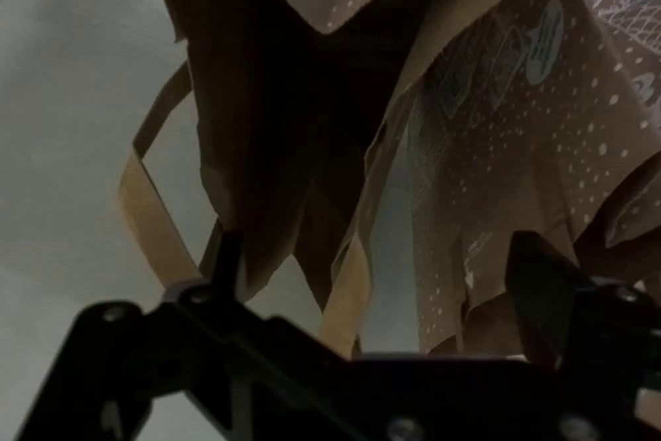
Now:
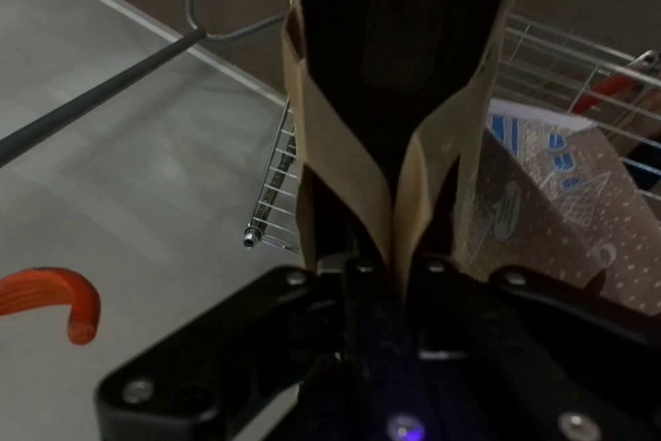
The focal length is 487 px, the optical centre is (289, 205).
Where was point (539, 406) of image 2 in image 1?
on the gripper
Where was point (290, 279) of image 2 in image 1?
on the gripper
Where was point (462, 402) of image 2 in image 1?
on the gripper
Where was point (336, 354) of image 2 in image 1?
on the gripper
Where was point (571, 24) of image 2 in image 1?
out of view
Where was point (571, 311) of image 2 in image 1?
on the gripper
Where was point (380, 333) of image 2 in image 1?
on the gripper
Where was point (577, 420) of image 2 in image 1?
on the gripper
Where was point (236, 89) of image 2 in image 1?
out of view
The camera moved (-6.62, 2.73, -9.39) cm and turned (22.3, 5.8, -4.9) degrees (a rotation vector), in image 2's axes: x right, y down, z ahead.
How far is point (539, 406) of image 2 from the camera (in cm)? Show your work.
Same point in image 1: it moves with the camera, so can't triangulate
Depth by eye ~ 7.3 cm
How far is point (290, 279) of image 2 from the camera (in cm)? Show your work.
Same point in image 1: it moves with the camera, so can't triangulate
Depth by eye ~ 12.1 cm
